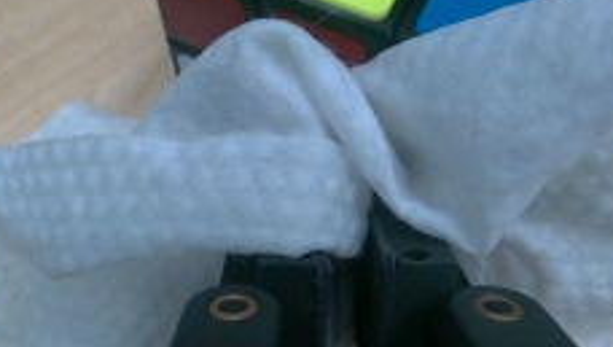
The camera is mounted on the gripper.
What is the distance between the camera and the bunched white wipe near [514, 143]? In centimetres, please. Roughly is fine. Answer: 7
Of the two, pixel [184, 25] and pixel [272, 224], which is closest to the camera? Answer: pixel [272, 224]
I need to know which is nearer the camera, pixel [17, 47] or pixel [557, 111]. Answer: pixel [557, 111]
